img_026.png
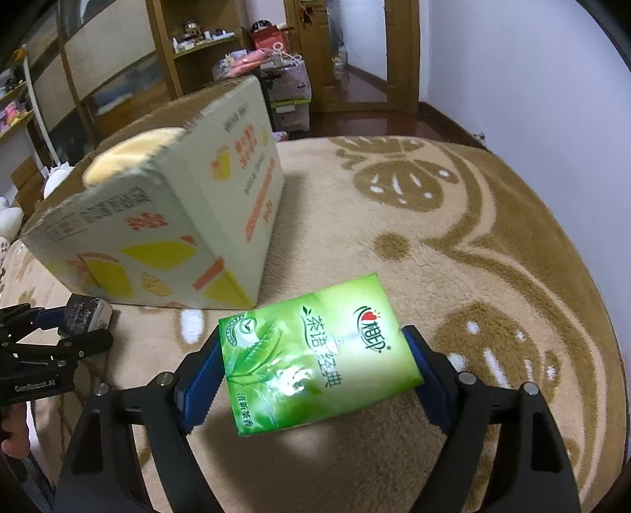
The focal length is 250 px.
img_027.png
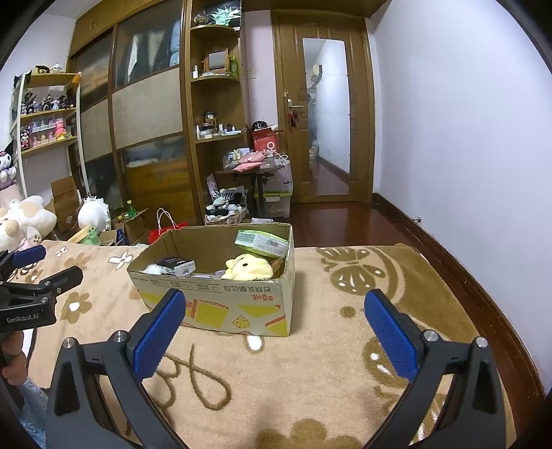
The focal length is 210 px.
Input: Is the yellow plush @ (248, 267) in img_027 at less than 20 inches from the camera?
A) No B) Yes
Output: B) Yes
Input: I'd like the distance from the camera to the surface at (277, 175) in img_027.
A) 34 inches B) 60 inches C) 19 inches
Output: B) 60 inches
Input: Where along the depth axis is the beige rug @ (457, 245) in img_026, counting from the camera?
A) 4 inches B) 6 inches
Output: B) 6 inches
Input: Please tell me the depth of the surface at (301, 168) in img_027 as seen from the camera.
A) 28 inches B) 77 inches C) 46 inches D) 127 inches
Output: B) 77 inches
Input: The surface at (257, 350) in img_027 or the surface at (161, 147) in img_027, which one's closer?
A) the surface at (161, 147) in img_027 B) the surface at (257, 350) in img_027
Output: B) the surface at (257, 350) in img_027
